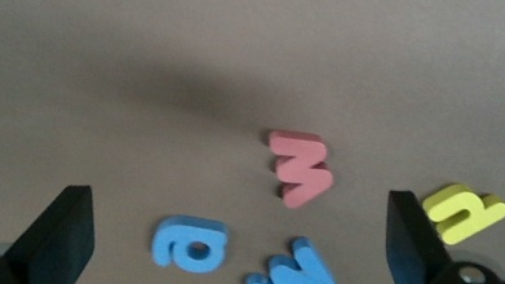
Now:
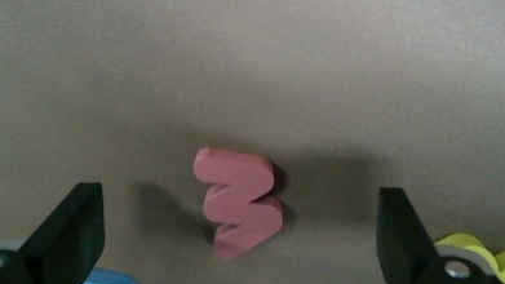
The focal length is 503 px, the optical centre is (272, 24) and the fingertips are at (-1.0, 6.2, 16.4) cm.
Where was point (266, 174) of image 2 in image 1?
[321, 148]
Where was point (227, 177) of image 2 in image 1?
[293, 150]
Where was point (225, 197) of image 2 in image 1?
[291, 165]
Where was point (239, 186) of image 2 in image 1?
[302, 156]
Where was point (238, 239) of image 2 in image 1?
[300, 193]
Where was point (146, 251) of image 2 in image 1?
[234, 203]
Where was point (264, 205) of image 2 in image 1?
[319, 170]
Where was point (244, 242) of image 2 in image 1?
[305, 195]
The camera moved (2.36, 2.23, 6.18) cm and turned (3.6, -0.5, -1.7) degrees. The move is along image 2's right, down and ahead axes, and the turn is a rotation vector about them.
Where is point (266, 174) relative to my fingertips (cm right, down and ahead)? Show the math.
In image 1: (321, 148)
Lens distortion: small
Without the rotation = (321, 148) rotated by (-3.6, 0.5, 1.7) degrees = (322, 184)
Parallax in x = 322 - 266 = 56 px
Pixels from centre = 322 - 272 = 50 px
Depth = (focal length × move right - pixels from centre × move ahead) / parallax = (503 × 2.36 - 50 × 6.18) / 56 = (1187.08 - 309) / 56 = 878.08 / 56 = 15.7 cm
Right of the camera = (x - centre x) × depth / focal length = (266 - 272) × 15.7 / 503 = -0.2 cm
Down from the camera = (y - centre y) × depth / focal length = (174 - 24) × 15.7 / 503 = 4.7 cm
From the fingertips = (right, down, depth) - fingertips = (-0.2, 4.7, 15.7) - (-1.0, 6.2, 16.4) = (0.8, -1.5, -0.7) cm
Between the fingers? maybe
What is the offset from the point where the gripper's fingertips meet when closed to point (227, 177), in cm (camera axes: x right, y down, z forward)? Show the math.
In image 1: (293, 150)
Lens distortion: small
Without the rotation = (293, 150) rotated by (-3.6, 0.5, 1.7) degrees = (294, 185)
Parallax in x = 294 - 227 = 67 px
Pixels from centre = 294 - 272 = 22 px
Depth = (focal length × move right - pixels from centre × move ahead) / parallax = (503 × 2.36 - 22 × 6.18) / 67 = (1187.08 - 135.96) / 67 = 1051.12 / 67 = 15.7 cm
Right of the camera = (x - centre x) × depth / focal length = (227 - 272) × 15.7 / 503 = -1.4 cm
Down from the camera = (y - centre y) × depth / focal length = (177 - 24) × 15.7 / 503 = 4.8 cm
From the fingertips = (right, down, depth) - fingertips = (-1.4, 4.8, 15.7) - (-1.0, 6.2, 16.4) = (-0.4, -1.4, -0.7) cm
Between the fingers? maybe
